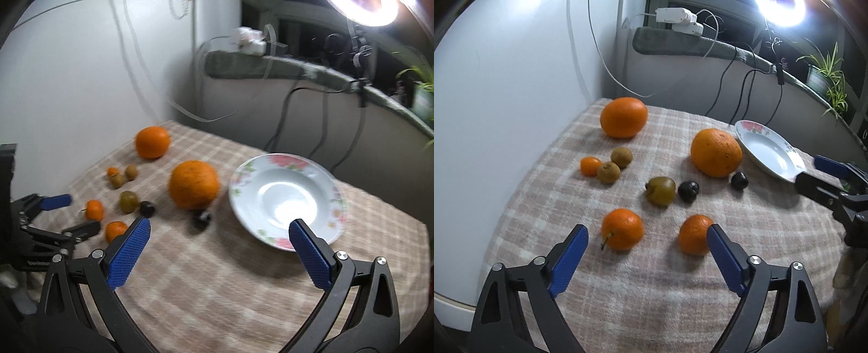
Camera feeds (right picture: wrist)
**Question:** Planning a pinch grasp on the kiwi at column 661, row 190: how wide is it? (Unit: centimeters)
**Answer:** ~3.1 cm

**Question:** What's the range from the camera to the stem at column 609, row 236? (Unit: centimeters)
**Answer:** ~12.7 cm

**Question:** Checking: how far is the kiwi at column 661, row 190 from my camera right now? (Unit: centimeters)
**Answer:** ~16.9 cm

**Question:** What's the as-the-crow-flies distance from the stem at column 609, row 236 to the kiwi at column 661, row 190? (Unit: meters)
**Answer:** ~0.071 m

